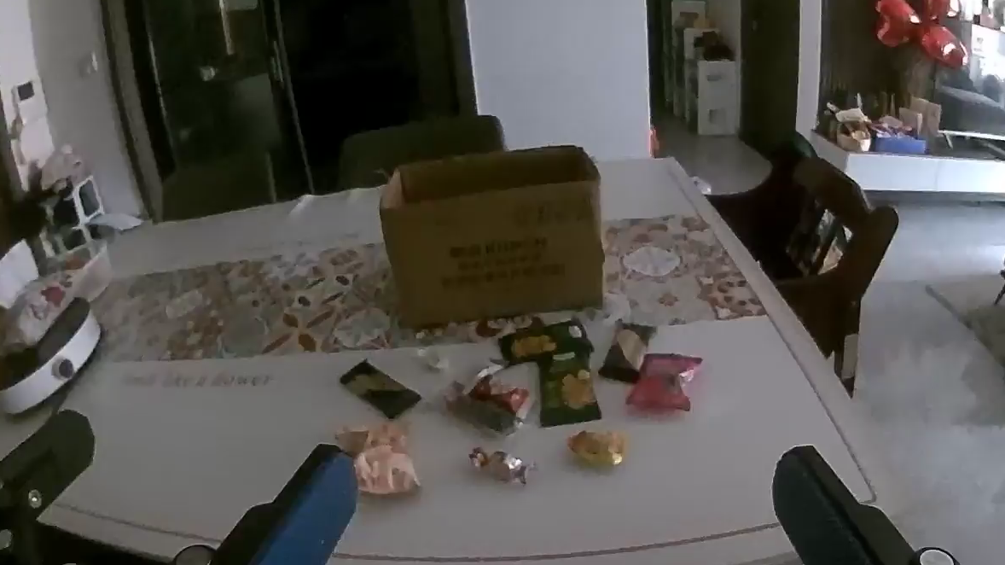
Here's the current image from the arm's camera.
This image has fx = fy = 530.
Would a 420 mm gap between the fingers be too small for the brown cardboard box at (488, 235)? Return JSON.
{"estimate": false}
Measured from the camera's view, what's the offset of the tiled runner at (668, 270) from the brown cardboard box at (488, 235) in left/right, up/down and forward/back? I need it in millimetres. Positive means right and down and forward. Return JSON.
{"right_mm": 205, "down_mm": 30, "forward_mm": 121}
